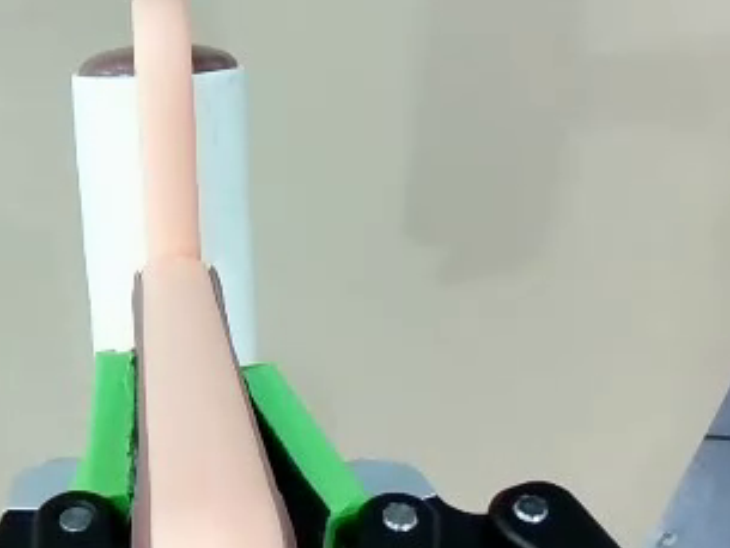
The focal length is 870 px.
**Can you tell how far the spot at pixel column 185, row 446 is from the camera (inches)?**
4.6 inches

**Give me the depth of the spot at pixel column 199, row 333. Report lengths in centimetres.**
14.3 centimetres

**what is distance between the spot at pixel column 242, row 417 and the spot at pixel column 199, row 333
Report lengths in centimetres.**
2.3 centimetres

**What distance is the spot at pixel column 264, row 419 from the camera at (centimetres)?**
13.4 centimetres

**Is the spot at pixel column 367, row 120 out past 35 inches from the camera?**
no

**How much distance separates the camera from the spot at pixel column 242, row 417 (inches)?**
4.9 inches

